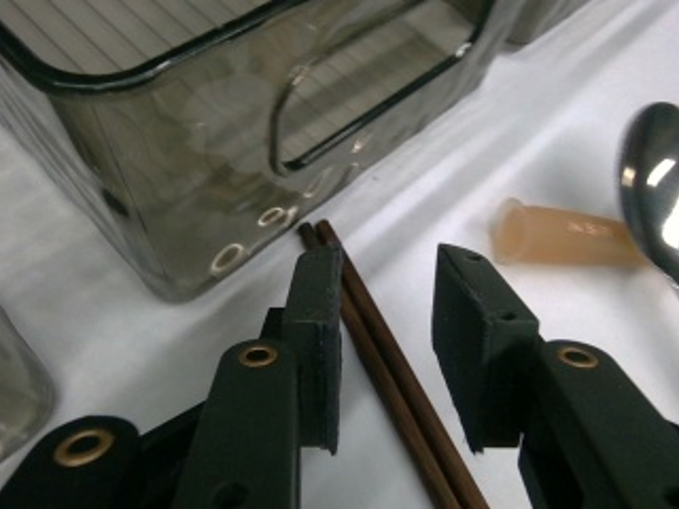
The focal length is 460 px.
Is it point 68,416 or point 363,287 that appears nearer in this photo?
point 68,416

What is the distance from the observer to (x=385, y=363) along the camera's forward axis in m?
0.128

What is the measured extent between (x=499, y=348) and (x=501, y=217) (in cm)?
8.3

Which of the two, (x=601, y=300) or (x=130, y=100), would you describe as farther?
(x=601, y=300)

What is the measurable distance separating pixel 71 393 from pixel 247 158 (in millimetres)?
75

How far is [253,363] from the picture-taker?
66mm

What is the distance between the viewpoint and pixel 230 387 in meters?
0.061

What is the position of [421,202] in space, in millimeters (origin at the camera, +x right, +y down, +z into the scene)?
(28, -18, 156)

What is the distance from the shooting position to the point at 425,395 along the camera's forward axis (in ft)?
0.407

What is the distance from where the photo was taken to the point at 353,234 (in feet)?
0.481

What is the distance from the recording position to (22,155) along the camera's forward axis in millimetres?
142

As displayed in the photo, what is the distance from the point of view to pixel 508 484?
0.119 m

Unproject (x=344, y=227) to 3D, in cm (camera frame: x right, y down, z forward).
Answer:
(0.2, -0.8, 14.7)

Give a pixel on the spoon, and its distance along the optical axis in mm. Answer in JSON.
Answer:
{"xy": [667, 202], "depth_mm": 132}

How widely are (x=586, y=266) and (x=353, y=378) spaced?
0.090m

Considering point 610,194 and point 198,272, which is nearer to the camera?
point 198,272

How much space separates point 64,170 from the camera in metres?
0.103

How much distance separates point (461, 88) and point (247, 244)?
10.0 centimetres
